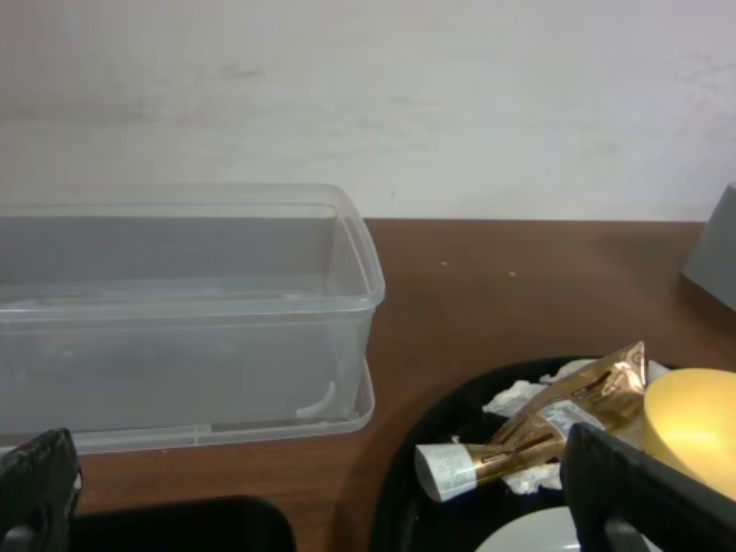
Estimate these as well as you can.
Sweeping sideways from the photo's centre, which direction gets you to the gold-brown wrapper before you hit the edge, right or left?
[1] left [2] right
[2] right
Which way should the gripper move sideways to bump into the gold-brown wrapper, left or right, from the camera's view?
[1] right [2] left
[1] right
